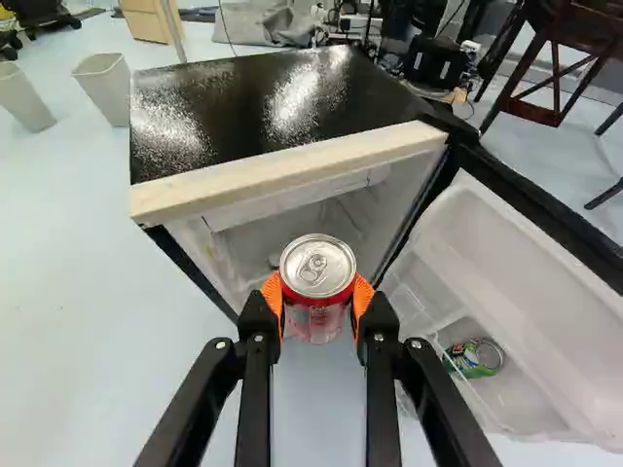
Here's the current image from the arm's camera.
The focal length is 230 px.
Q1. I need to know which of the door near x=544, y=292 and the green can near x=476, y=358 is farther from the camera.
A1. the green can

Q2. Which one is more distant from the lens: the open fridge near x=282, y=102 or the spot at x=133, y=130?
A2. the open fridge near x=282, y=102

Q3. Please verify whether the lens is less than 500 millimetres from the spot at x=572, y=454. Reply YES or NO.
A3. NO

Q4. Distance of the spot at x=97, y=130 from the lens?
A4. about 1661 millimetres

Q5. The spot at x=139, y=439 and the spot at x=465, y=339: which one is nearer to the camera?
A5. the spot at x=465, y=339

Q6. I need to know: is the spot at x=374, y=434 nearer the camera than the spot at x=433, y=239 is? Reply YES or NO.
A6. YES

